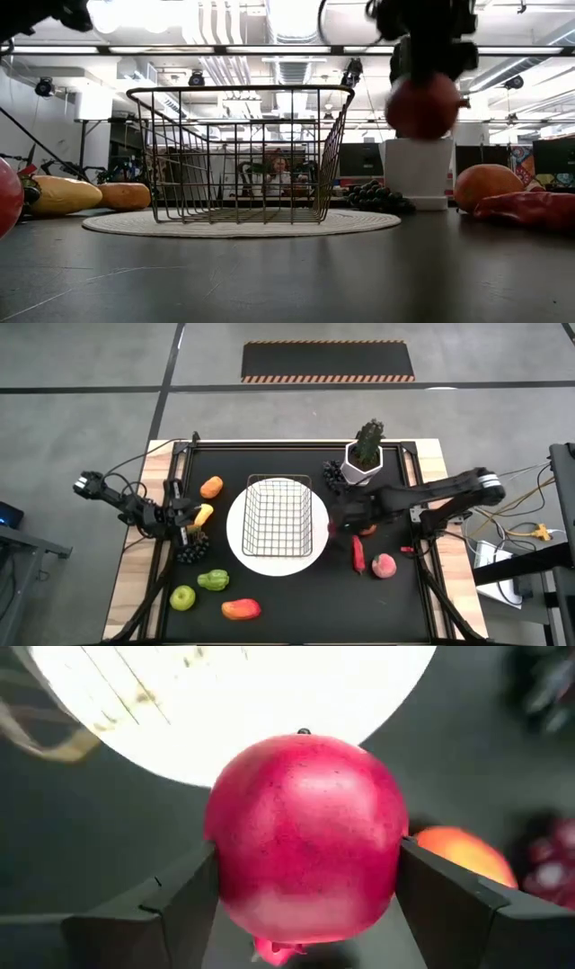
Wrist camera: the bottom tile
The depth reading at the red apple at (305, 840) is 3 inches.
